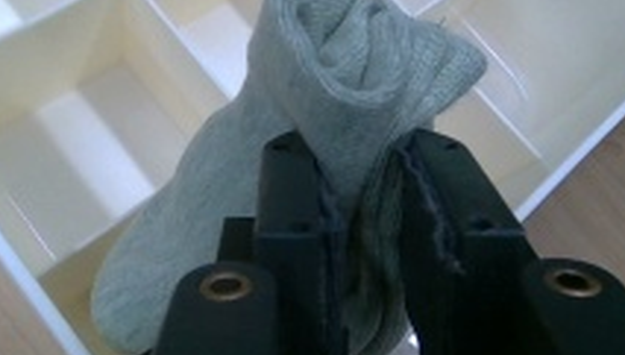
farther of the spot at (x=86, y=42) and the grey sock at (x=330, y=101) = spot at (x=86, y=42)
more distant of the spot at (x=245, y=288) / the spot at (x=180, y=139) = spot at (x=180, y=139)
distance the grey sock at (x=330, y=101) to the spot at (x=86, y=42) (centimeters) = 12.6
the spot at (x=582, y=92) camera distance (centimeters) = 22.9
estimated depth of the spot at (x=497, y=306) (centimeters) = 7.4
the spot at (x=77, y=124) depth from viewpoint (centimeters) = 20.4
the spot at (x=165, y=42) depth (centimeters) = 17.9
